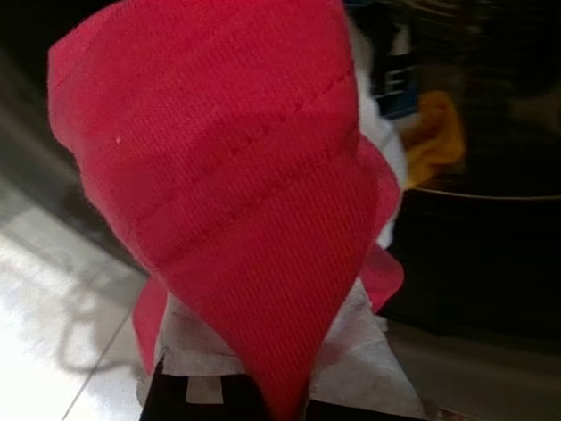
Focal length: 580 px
Question: Estimate the camera's range to pixel (116, 392).
Answer: 27.4 in

Question: Estimate the camera's range to pixel (507, 331).
Answer: 14.2 in

Question: Estimate the camera's range to pixel (436, 153).
Answer: 17.9 in

Question: Estimate the camera's range to pixel (99, 327).
Answer: 28.0 in

Question: Estimate the camera's range to pixel (421, 133).
Answer: 18.3 in

Question: Estimate the camera's range to pixel (113, 400).
Answer: 27.3 in

Question: Estimate depth: pixel (468, 192).
Answer: 17.1 in

